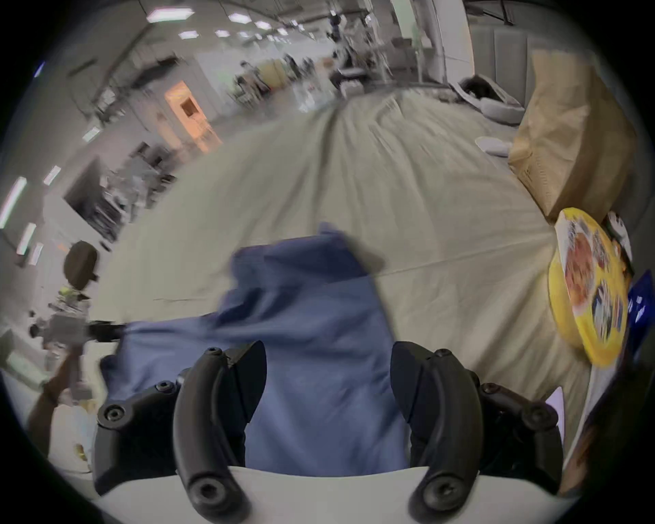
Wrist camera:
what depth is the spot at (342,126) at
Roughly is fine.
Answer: 412mm.
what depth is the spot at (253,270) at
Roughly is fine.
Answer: 235mm.
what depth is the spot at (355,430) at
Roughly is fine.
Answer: 122mm.
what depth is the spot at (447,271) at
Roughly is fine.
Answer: 176mm.
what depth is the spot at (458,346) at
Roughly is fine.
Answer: 139mm.
